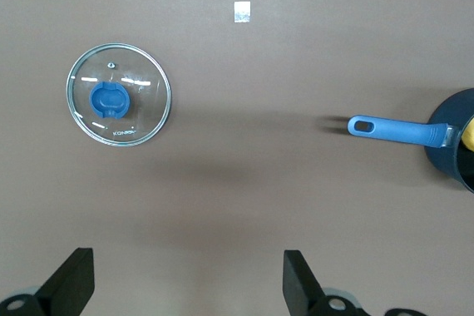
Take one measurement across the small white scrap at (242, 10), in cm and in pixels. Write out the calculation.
Actual size ~ 3.2 cm
Edges: (242, 1), (242, 22)
Apparent size = 22 - 1 = 21 px
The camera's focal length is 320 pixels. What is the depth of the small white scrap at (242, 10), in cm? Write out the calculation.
Distance = focal length * actual size / apparent size = 320 * 3.2 / 21 = 48.8 cm
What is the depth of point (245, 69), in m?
0.524
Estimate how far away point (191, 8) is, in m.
0.502
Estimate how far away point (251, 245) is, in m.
0.600
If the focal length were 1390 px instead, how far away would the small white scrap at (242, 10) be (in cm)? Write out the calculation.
Distance = focal length * actual size / apparent size = 1390 * 3.2 / 21 = 211.8 cm
